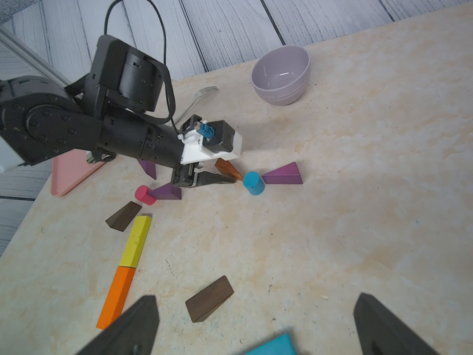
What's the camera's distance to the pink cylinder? about 15.9 in
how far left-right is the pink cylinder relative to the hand left by 9.0 in
